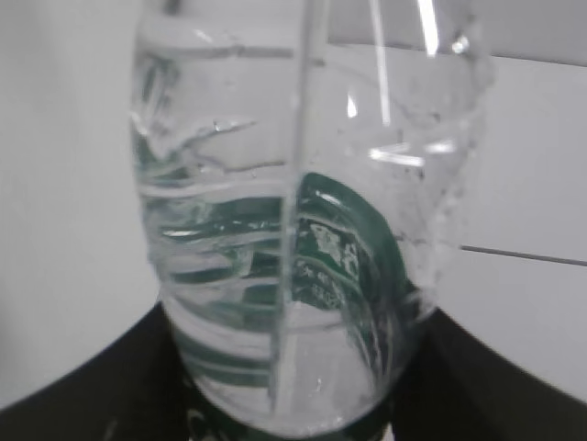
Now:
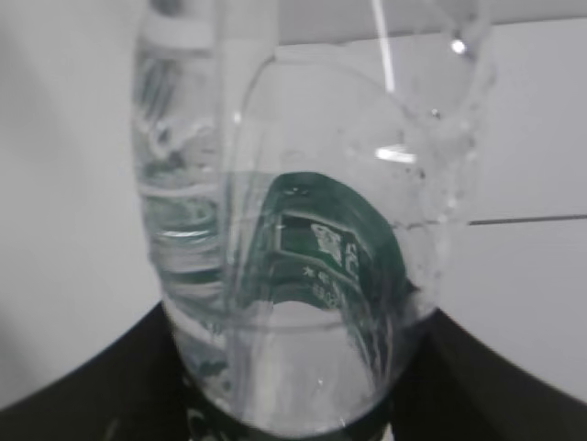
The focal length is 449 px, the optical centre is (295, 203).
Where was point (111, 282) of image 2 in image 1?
[81, 232]
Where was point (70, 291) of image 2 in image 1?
[41, 232]
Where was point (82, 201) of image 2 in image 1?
[71, 142]
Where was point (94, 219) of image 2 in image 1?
[78, 163]
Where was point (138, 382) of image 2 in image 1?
on the gripper
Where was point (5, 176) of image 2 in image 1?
[3, 98]
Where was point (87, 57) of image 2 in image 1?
out of view
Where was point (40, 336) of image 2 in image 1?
[3, 272]
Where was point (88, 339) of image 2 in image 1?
[48, 285]
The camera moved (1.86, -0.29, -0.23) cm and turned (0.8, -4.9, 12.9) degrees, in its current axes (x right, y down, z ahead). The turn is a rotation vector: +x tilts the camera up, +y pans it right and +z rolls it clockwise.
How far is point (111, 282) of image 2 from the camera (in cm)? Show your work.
In image 1: (81, 232)
Lens distortion: small
Without the rotation = (81, 232) rotated by (-0.8, 4.9, -12.9) degrees = (138, 278)
Parallax in x = 138 - 111 = 27 px
Pixels from centre = 138 - 295 = -157 px
Depth = (focal length * move right - pixels from centre * move ahead) / parallax = (449 * 1.86 - (-157) * (-0.23)) / 27 = (835.14 - 36.11) / 27 = 799.03 / 27 = 29.6 cm
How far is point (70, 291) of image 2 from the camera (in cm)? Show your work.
In image 1: (41, 232)
Lens distortion: small
Without the rotation = (41, 232) rotated by (-0.8, 4.9, -12.9) degrees = (102, 286)
Parallax in x = 102 - 70 = 32 px
Pixels from centre = 102 - 295 = -193 px
Depth = (focal length * move right - pixels from centre * move ahead) / parallax = (449 * 1.86 - (-193) * (-0.23)) / 32 = (835.14 - 44.39) / 32 = 790.75 / 32 = 24.7 cm
